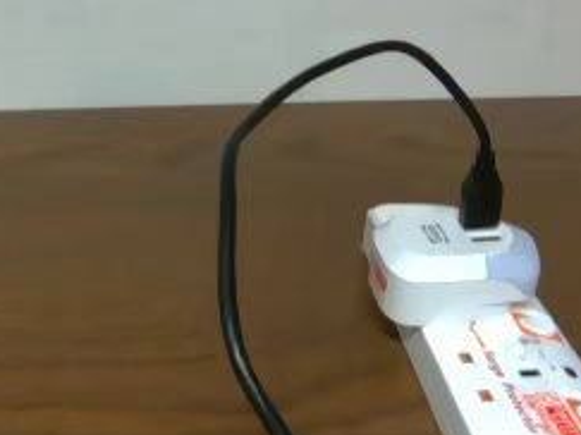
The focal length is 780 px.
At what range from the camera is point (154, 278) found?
0.42 meters

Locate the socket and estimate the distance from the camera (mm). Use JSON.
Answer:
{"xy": [500, 405], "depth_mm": 324}

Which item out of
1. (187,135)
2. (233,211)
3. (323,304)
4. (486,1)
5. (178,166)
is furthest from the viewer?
(486,1)

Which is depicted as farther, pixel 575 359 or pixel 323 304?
pixel 323 304

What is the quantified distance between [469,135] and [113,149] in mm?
264

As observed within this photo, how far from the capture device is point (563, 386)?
336 mm

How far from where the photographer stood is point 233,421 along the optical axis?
1.096 ft

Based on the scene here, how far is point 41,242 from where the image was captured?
1.451ft

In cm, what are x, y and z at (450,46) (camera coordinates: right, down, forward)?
(12.3, -13.4, 63.8)

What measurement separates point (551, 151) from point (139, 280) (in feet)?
1.06

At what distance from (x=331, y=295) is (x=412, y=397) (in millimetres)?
82

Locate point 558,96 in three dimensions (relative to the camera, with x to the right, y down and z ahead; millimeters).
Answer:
(215, -99, 677)

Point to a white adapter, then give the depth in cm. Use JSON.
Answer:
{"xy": [450, 259], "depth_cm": 35.3}

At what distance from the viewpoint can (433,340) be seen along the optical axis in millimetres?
357

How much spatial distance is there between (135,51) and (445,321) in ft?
1.15

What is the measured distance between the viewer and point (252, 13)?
59.6 cm

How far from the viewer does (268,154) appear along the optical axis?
0.56 meters

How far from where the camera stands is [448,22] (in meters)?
0.63

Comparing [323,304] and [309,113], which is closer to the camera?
[323,304]
